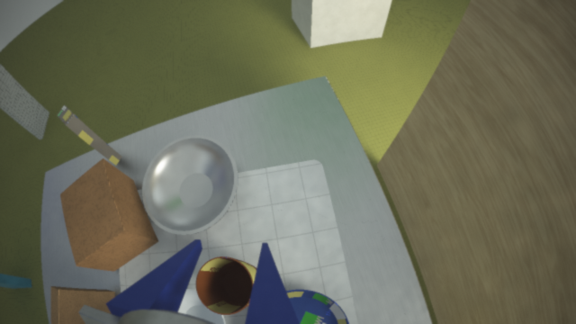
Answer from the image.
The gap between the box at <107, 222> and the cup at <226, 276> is 10 centimeters.
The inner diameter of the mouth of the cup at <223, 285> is 5 centimeters.
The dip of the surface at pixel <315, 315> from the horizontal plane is 0°.
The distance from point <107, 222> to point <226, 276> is 16 centimeters.
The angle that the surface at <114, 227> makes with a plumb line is 90°.
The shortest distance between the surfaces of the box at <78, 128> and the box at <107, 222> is 5 centimeters.
